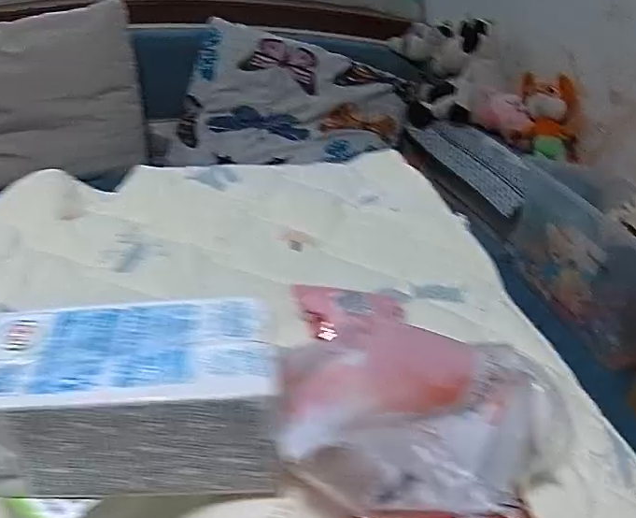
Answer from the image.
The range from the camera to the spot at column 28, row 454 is 15 cm.
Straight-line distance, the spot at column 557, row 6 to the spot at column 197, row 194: 134 cm.
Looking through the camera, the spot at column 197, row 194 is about 50 cm away.
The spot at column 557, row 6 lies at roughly 138 cm from the camera.
